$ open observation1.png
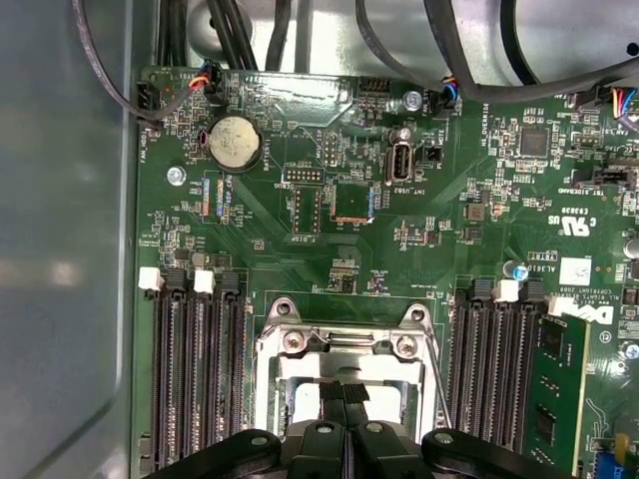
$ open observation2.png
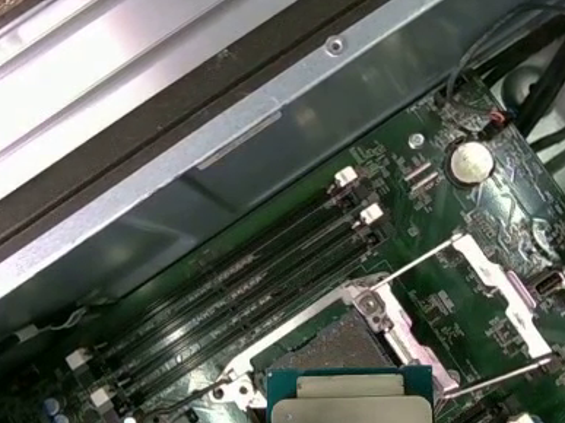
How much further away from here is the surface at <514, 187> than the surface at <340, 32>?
13.8 cm.
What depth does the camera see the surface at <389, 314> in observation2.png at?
26.5 cm.
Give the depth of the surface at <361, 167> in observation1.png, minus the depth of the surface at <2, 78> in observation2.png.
-15.0 cm.
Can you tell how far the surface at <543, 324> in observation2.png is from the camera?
26.4 cm.
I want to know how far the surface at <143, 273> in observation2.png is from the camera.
27.3 cm.
